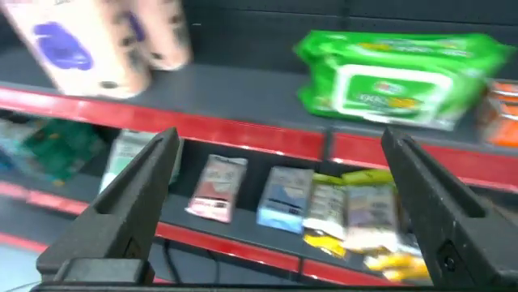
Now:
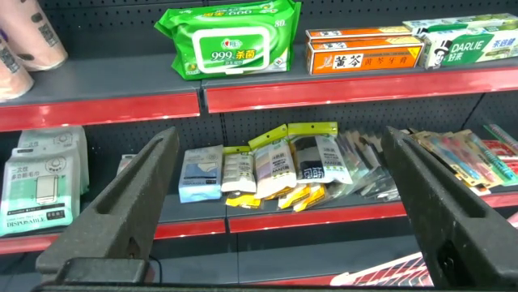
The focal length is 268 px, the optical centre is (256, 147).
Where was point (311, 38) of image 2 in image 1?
[502, 94]
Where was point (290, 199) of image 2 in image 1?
[384, 262]
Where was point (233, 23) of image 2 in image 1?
[402, 64]
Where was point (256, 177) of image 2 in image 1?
[346, 221]
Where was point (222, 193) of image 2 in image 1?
[303, 228]
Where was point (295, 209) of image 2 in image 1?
[388, 277]
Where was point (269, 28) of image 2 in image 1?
[453, 78]
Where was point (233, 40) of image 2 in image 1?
[393, 84]
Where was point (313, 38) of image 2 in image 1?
[507, 95]
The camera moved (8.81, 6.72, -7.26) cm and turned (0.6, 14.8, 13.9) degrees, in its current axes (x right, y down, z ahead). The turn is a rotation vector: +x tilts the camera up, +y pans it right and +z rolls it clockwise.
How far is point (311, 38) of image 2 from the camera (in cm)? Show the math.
In image 1: (502, 94)
Lens distortion: small
Without the rotation = (502, 94) rotated by (-0.6, -14.8, -13.9) degrees = (382, 65)
Parallax in x = 382 − 311 = 71 px
Pixels from centre = 382 − 256 = 126 px
Depth = (focal length × move right − pixels from centre × move ahead) / parallax = (268 × 8.81 − 126 × (-7.26)) / 71 = (2361.08 − (-914.76)) / 71 = 3275.84 / 71 = 46.1 cm
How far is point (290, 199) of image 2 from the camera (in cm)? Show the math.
In image 1: (384, 262)
Lens distortion: small
Without the rotation = (384, 262) rotated by (-0.6, -14.8, -13.9) degrees = (329, 231)
Parallax in x = 329 − 290 = 39 px
Pixels from centre = 329 − 256 = 73 px
Depth = (focal length × move right − pixels from centre × move ahead) / parallax = (268 × 8.81 − 73 × (-7.26)) / 39 = (2361.08 − (-529.98)) / 39 = 2891.06 / 39 = 74.1 cm
